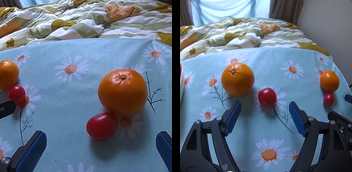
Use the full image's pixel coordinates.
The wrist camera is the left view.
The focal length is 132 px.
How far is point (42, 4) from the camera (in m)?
0.997
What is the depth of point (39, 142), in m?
0.095
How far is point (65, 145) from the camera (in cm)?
14.8
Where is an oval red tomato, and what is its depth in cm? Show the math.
Pixel: (102, 126)
Opposite edges: (89, 135), (115, 116)
Size in the image = √((115 − 89)² + (135 − 116)²) = 32 px
Physical size ≈ 3.5 cm
Depth = focal length × physical size / size in the image = 132 × 3.5 / 32 = 14.4 cm
